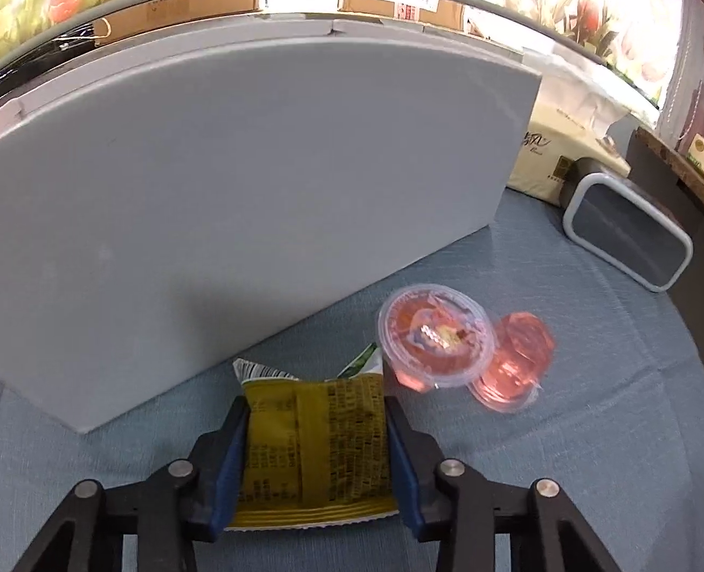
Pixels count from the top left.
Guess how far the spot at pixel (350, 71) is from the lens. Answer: ~8.3 cm
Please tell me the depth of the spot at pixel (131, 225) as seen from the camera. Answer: ~7.1 cm
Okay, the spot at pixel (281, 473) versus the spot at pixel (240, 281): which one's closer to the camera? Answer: The spot at pixel (281, 473)
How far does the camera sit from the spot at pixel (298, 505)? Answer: ~9.0 cm
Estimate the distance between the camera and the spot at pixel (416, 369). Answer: ~11.4 cm
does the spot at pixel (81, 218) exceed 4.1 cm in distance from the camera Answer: Yes
